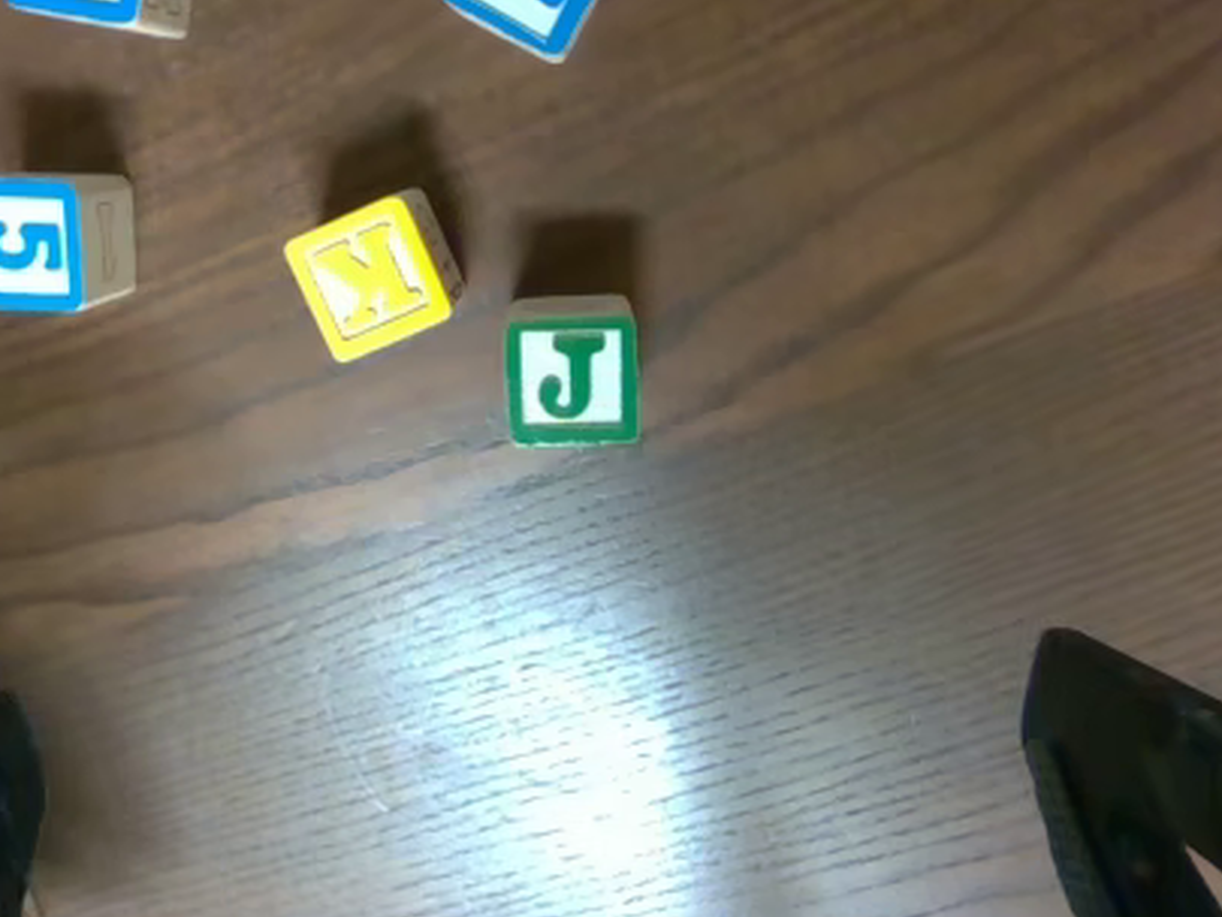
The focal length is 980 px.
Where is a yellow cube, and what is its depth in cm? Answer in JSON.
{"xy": [372, 263], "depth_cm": 22.0}
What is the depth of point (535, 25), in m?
0.20
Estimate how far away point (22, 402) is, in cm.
26.8
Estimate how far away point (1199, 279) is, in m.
0.24
